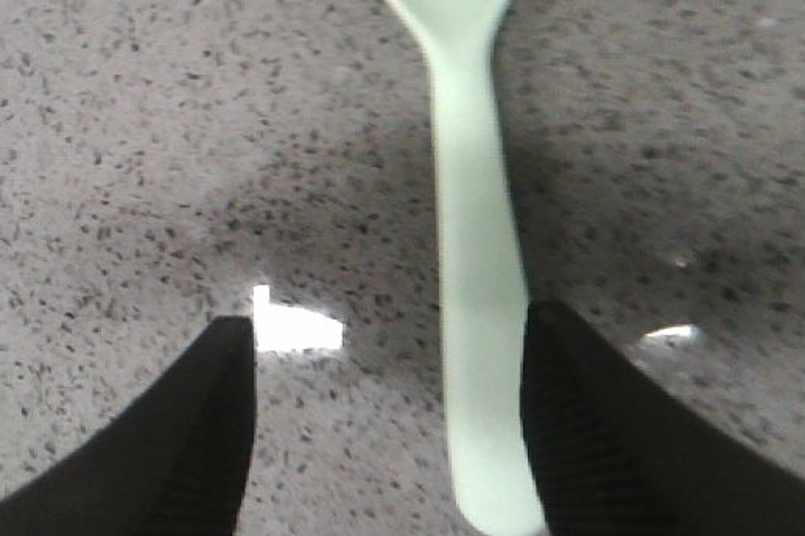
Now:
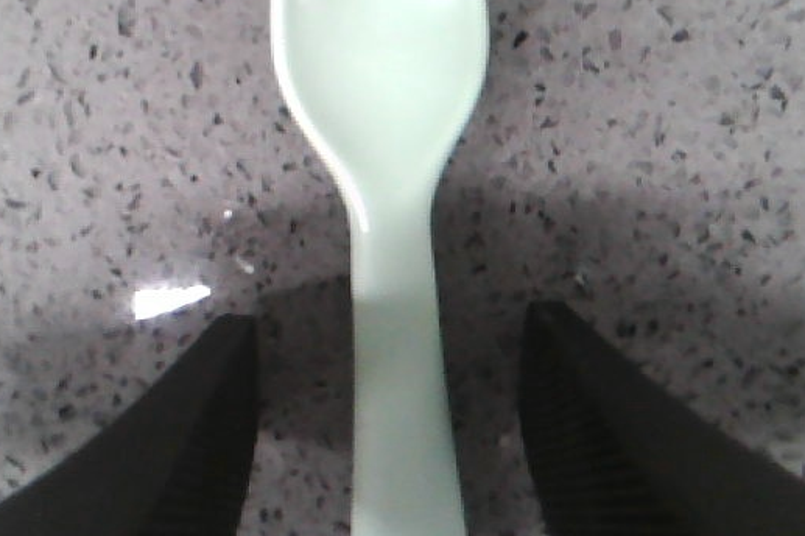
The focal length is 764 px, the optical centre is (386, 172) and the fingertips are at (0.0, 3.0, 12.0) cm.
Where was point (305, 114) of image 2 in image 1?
out of view
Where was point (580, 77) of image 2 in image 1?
out of view
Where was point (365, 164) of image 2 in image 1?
[438, 30]
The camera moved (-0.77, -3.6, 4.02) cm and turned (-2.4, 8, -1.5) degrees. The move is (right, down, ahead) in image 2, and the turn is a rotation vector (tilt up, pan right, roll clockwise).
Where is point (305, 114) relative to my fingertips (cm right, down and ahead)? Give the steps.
In image 1: out of view, so can't triangulate
Estimated depth ~ 11.9 cm
Right of the camera = (x - centre x) * depth / focal length = (305 - 386) * 11.9 / 764 = -1.3 cm
Down from the camera = (y - centre y) * depth / focal length = (114 - 172) * 11.9 / 764 = -0.9 cm
Offset = (right, down, depth) - fingertips = (-1.3, -0.9, 11.9) - (0.0, 3.0, 12.0) = (-1.3, -3.9, -0.1) cm
Between the fingers? no
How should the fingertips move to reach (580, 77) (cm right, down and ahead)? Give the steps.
In image 1: out of view, so can't triangulate
Estimated depth ~ 12.5 cm
Right of the camera = (x - centre x) * depth / focal length = (580 - 386) * 12.5 / 764 = 3.2 cm
Down from the camera = (y - centre y) * depth / focal length = (77 - 172) * 12.5 / 764 = -1.6 cm
Offset = (right, down, depth) - fingertips = (3.2, -1.6, 12.5) - (0.0, 3.0, 12.0) = (3.2, -4.6, 0.5) cm
Between the fingers? no
